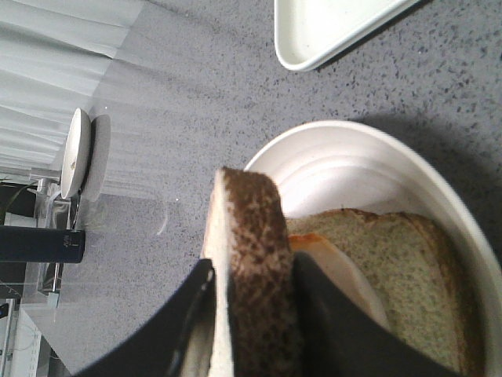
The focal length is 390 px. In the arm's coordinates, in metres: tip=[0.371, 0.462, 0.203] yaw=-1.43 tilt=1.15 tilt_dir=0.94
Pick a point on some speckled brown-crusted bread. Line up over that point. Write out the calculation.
Speckled brown-crusted bread: pixel (409, 261)
Where the gripper would land: (392, 289)
Offset right in the picture ≈ 0.009 m
Offset up in the picture ≈ 0.009 m
Picture right, in the arm's axes = (cos(yaw), sin(yaw)) = (cos(-1.43), sin(-1.43)) = (0.140, -0.990)
Picture up, in the arm's axes = (-sin(yaw), cos(yaw)) = (0.990, 0.140)
Move = offset right × picture right + offset up × picture up = 0.009 × (0.140, -0.990) + 0.009 × (0.990, 0.140) = (0.010, -0.008) m
Target = tip + move = (0.371, 0.462) + (0.010, -0.008) = (0.381, 0.454) m
Length of the move = √(0.010² + (-0.008)²) = 0.013 m
Lined up already (within 0.02 m)? 0.013 < 0.02, so yes
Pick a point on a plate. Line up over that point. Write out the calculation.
Plate: pixel (325, 165)
Where the gripper would land: (392, 289)
Offset right in the picture ≈ -0.037 m
Offset up in the picture ≈ 0.064 m
Picture right, in the arm's axes = (cos(yaw), sin(yaw)) = (cos(-1.43), sin(-1.43)) = (0.140, -0.990)
Picture up, in the arm's axes = (-sin(yaw), cos(yaw)) = (0.990, 0.140)
Move = offset right × picture right + offset up × picture up = -0.037 × (0.140, -0.990) + 0.064 × (0.990, 0.140) = (0.058, 0.046) m
Target = tip + move = (0.371, 0.462) + (0.058, 0.046) = (0.429, 0.508) m
Length of the move = √(0.058² + 0.046²) = 0.074 m
Lined up already (within 0.02 m)? 0.074 ≥ 0.02, so no
